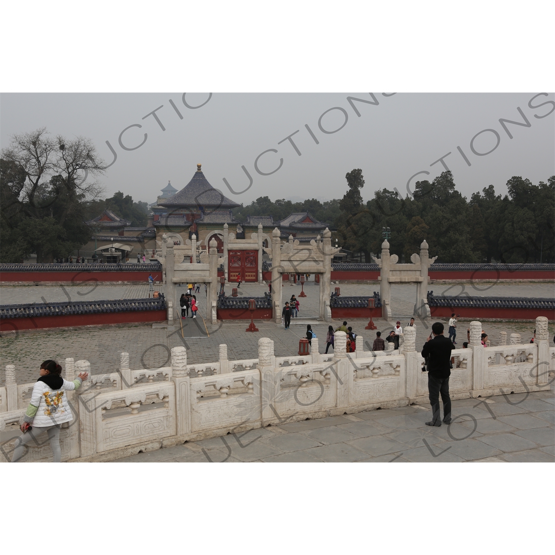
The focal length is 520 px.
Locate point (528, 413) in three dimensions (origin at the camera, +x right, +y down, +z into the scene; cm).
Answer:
(376, 203, 786)

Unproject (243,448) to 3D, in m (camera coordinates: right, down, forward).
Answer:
(-0.41, 2.07, 6.34)

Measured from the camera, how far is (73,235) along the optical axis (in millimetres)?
40969

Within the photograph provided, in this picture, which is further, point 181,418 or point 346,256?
point 346,256

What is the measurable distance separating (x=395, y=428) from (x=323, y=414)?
107 cm

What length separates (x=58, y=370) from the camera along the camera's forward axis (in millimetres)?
5559

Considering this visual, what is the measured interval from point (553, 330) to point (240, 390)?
51.6ft

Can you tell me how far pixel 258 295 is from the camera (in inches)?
1188

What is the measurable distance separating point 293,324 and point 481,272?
20.1 m

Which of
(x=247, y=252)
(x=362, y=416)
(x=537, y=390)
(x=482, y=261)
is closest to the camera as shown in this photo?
(x=362, y=416)

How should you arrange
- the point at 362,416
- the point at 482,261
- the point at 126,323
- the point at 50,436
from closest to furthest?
the point at 50,436 < the point at 362,416 < the point at 126,323 < the point at 482,261

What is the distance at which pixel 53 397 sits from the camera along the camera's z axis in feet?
17.8

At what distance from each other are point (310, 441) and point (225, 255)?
28.5 m

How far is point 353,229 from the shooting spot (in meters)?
46.0

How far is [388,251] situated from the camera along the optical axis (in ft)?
68.6

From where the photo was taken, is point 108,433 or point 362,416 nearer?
point 108,433

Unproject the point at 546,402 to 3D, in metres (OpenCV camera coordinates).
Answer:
(4.34, 2.01, 8.45)

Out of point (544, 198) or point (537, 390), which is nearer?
point (537, 390)

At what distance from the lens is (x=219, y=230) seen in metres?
51.7

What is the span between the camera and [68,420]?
218 inches

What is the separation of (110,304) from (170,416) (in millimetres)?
15307

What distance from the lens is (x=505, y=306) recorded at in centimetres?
2233

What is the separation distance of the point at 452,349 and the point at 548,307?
17.0 meters
